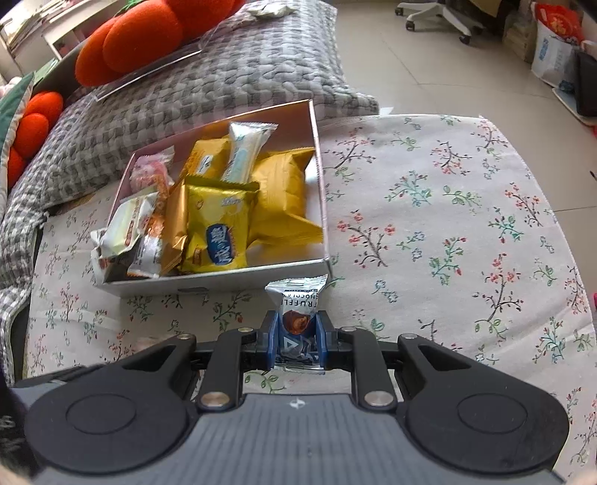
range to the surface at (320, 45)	36 cm
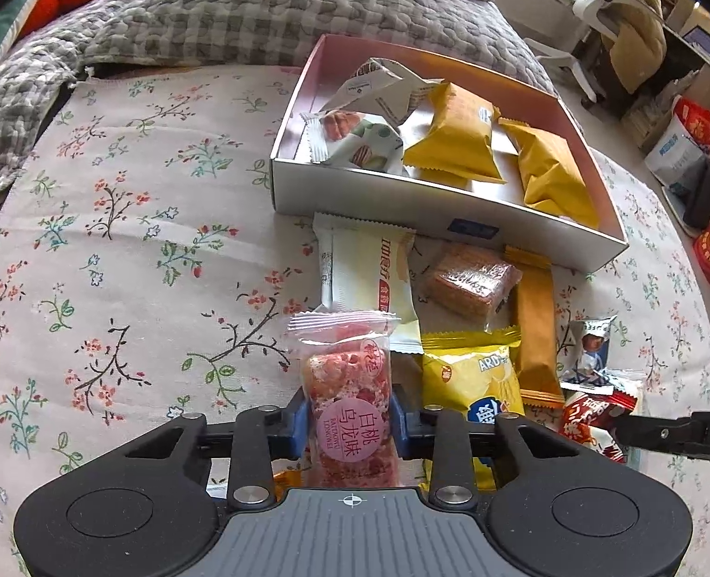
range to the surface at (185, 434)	8 cm
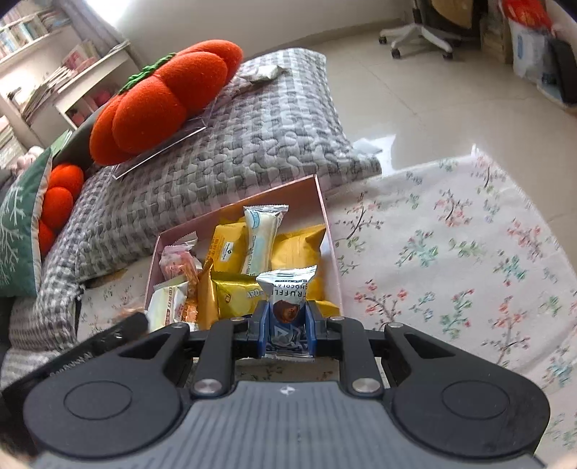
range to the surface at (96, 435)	3 cm
